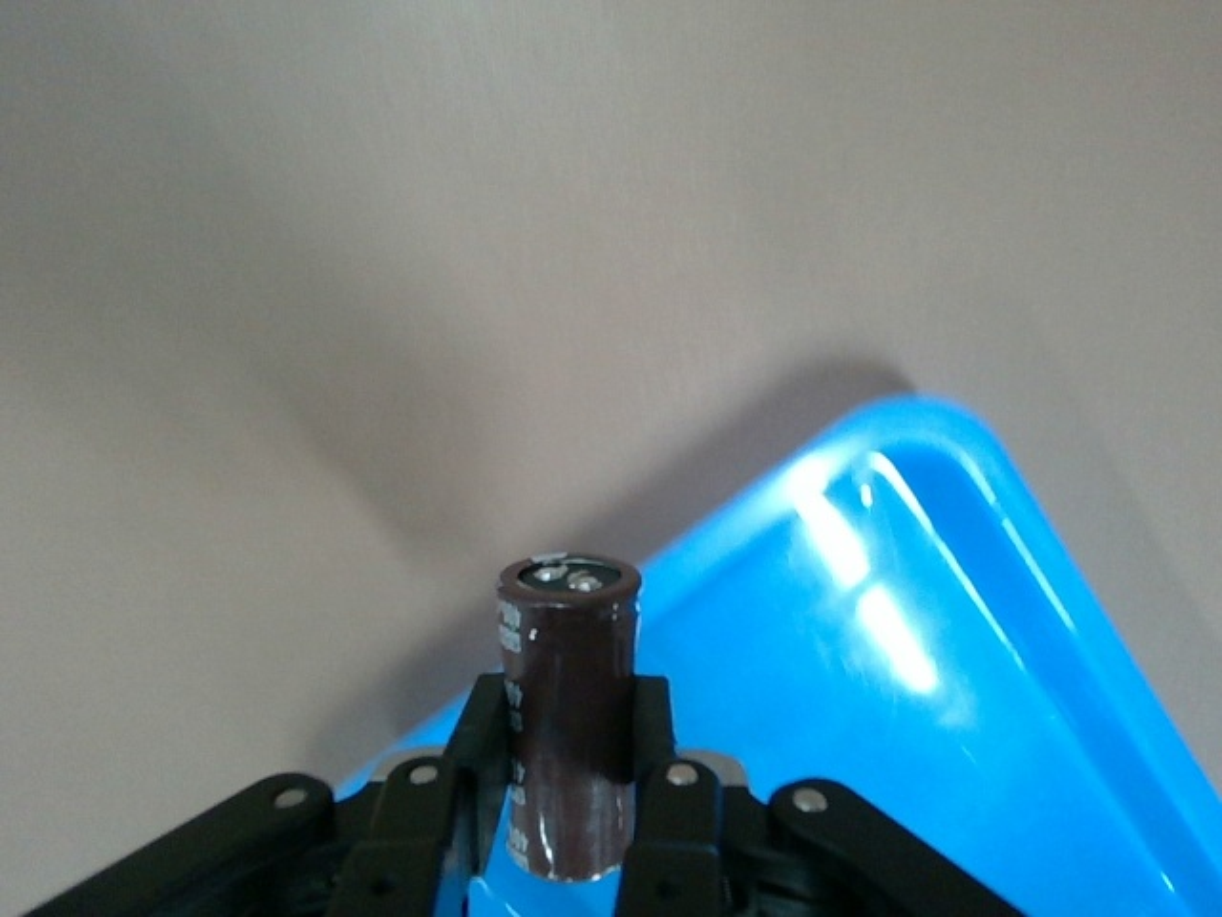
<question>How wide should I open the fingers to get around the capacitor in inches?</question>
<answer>Somewhere near 0.9in.</answer>
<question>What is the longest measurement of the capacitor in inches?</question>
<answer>I'd put the capacitor at 2.5in.</answer>
